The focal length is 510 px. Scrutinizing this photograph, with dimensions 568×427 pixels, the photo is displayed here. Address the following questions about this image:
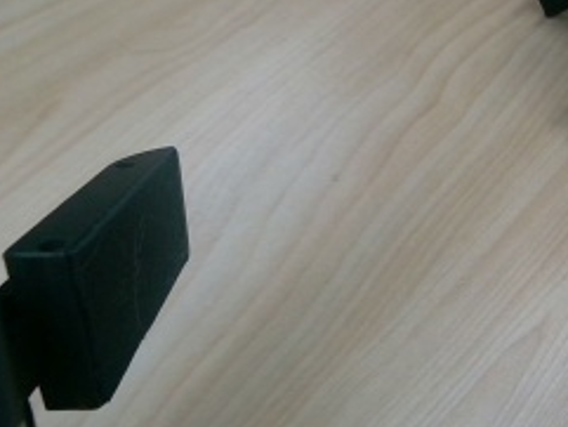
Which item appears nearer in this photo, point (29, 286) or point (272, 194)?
point (29, 286)

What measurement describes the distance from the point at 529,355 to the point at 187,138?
18.3 cm

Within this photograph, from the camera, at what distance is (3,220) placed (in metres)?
0.23

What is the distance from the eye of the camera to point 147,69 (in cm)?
26.6

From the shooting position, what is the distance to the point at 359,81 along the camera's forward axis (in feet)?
0.88

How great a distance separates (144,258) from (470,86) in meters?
0.23

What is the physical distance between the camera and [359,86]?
0.874 ft

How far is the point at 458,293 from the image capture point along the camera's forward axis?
0.22 meters

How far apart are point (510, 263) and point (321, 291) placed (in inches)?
3.52

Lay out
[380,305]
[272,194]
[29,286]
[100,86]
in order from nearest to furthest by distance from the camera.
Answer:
[29,286] → [380,305] → [272,194] → [100,86]

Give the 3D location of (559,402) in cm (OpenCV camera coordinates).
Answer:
(11.5, 7.9, 20.3)

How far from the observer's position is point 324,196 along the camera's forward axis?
0.24 meters

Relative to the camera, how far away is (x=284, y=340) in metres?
0.21

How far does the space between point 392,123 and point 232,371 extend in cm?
14.1

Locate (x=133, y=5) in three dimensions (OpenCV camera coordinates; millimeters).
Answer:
(-81, -113, 283)

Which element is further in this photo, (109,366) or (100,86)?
(100,86)

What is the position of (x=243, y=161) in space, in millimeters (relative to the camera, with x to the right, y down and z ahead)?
(-18, -25, 246)

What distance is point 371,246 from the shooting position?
0.753ft

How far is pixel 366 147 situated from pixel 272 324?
9.7 cm

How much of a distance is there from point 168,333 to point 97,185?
13.4cm

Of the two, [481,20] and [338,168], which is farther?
[481,20]

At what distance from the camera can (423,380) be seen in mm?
206

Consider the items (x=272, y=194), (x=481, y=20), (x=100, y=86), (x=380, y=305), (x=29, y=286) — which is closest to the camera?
(x=29, y=286)
